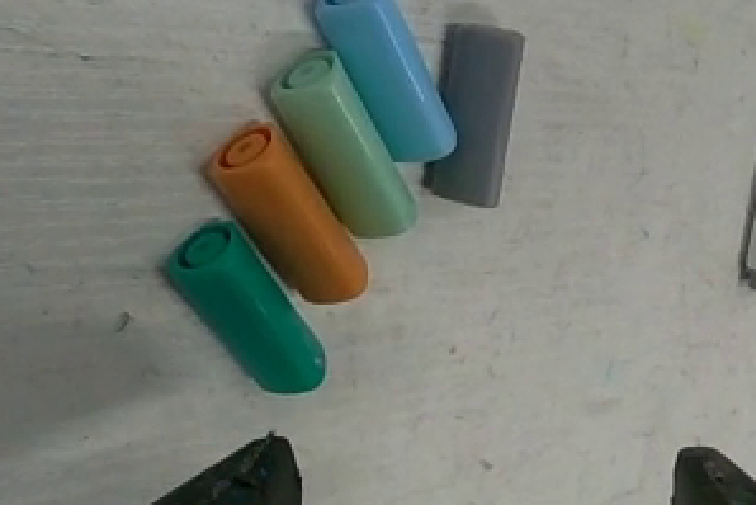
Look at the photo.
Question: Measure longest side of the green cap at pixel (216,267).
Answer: ~3.1 centimetres

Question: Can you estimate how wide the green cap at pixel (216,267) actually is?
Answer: ~1.2 centimetres

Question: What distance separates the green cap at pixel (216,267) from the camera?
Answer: ~14.9 centimetres

